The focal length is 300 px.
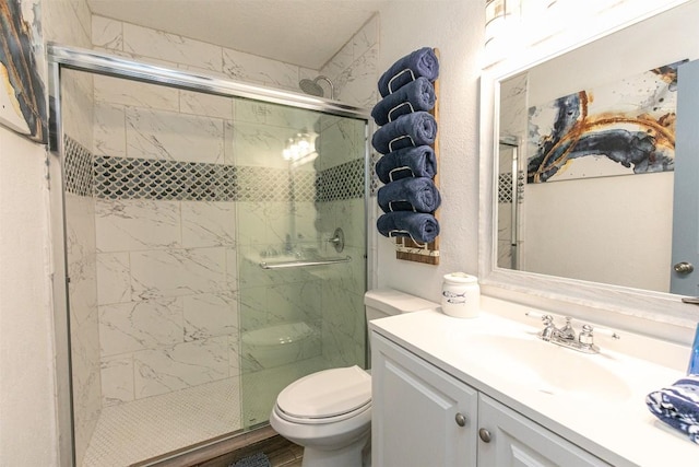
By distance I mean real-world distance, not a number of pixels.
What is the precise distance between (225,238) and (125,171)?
2.44ft

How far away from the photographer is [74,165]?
4.89 ft

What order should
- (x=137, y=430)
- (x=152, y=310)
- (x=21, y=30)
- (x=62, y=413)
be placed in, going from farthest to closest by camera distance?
1. (x=152, y=310)
2. (x=137, y=430)
3. (x=62, y=413)
4. (x=21, y=30)

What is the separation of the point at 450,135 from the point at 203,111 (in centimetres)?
173

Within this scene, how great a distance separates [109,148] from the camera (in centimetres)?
187

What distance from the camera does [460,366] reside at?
2.37 ft

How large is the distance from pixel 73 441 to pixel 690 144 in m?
2.28

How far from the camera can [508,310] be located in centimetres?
107

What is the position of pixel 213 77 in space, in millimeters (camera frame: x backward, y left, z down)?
(-1430, 651, -747)

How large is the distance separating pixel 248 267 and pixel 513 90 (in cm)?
157

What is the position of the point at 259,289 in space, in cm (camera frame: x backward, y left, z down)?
(-181, 55, 34)

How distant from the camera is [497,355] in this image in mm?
913

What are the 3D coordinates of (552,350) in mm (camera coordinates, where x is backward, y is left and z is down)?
(-849, -576, 332)

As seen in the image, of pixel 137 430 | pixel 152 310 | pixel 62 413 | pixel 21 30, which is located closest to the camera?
pixel 21 30

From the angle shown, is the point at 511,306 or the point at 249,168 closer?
the point at 511,306

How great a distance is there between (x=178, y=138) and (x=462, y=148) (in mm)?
1856

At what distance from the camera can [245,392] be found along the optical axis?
5.85ft

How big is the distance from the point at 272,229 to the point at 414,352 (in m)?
1.20

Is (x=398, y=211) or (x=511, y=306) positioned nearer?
(x=511, y=306)

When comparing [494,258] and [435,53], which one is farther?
[435,53]

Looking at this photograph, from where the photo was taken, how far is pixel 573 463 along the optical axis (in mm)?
502

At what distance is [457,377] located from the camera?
2.39ft

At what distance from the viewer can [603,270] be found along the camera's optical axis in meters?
0.85
